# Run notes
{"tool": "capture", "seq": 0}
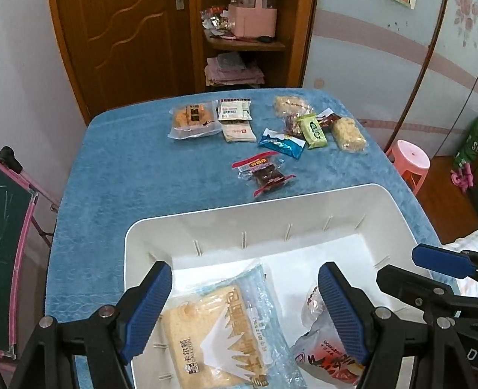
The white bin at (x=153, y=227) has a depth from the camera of 23.4 cm.
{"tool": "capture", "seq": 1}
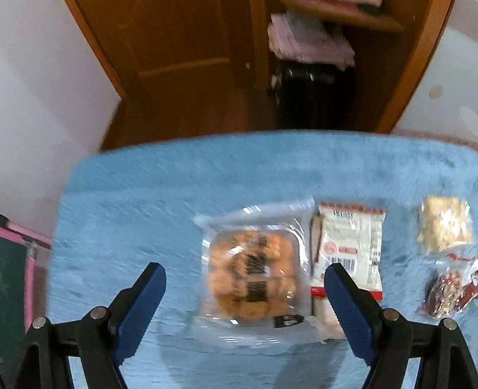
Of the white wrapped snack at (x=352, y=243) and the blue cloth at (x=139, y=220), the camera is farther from the blue cloth.
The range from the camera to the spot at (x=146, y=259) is 21.4 cm.
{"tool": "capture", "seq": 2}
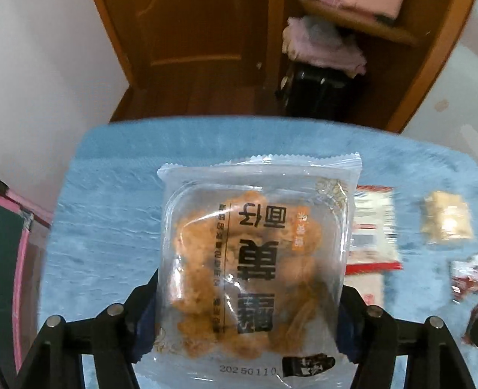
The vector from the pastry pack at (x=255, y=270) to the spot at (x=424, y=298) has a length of 21.7 cm.
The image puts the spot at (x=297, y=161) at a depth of 10.6 cm.
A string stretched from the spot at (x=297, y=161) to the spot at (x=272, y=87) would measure 125.6 cm.
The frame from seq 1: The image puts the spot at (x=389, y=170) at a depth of 22.4 cm.
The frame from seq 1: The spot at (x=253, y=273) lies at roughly 16.7 cm from the camera.
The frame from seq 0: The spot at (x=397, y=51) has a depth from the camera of 74.1 cm.
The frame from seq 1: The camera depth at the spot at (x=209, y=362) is 16.7 cm.
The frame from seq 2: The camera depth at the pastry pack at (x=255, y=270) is 8.4 cm.
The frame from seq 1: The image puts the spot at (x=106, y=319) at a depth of 6.3 cm.
